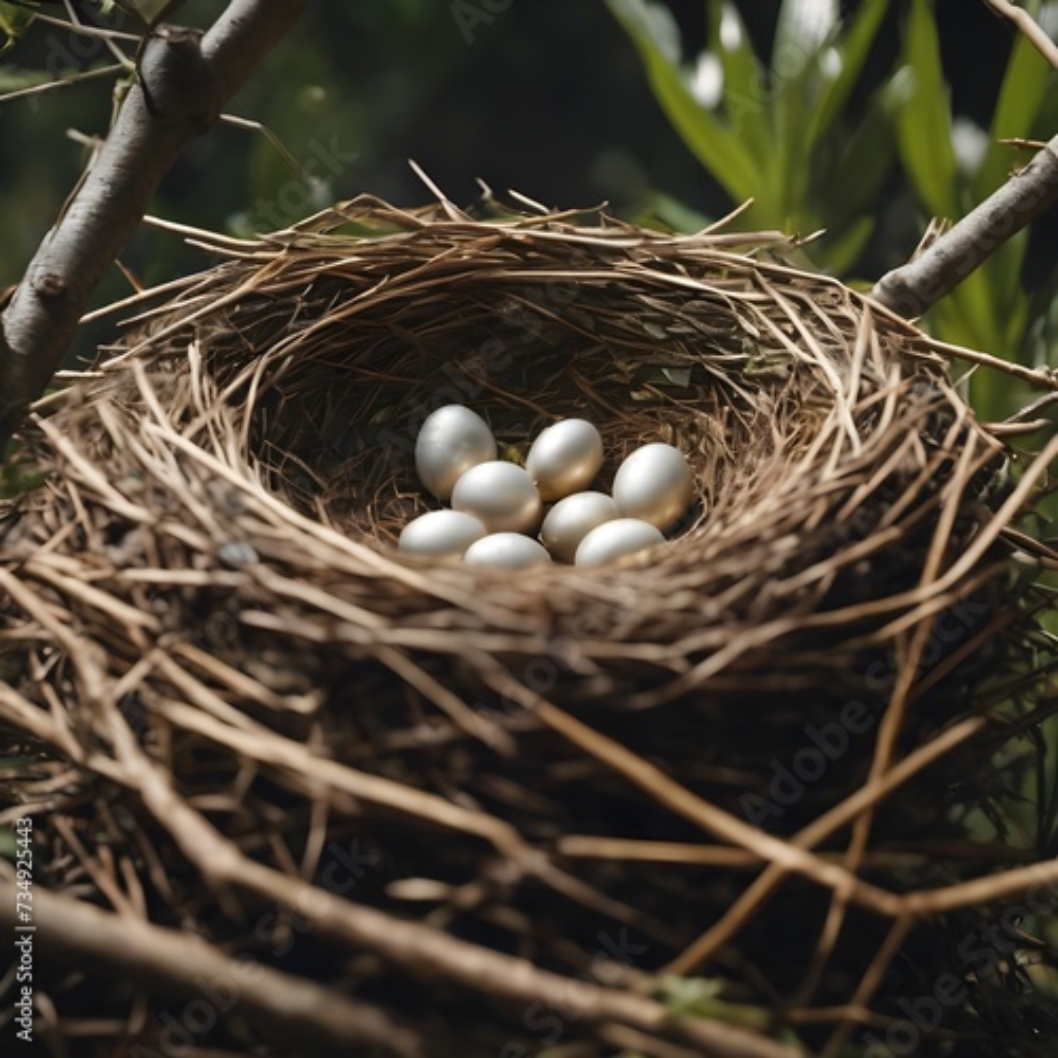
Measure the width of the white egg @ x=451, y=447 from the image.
16 mm.
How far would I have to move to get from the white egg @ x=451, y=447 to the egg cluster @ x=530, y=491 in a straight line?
23 mm.
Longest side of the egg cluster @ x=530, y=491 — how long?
65 mm.
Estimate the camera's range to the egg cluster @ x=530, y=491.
547 mm.
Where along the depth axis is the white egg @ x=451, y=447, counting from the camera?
553 mm.
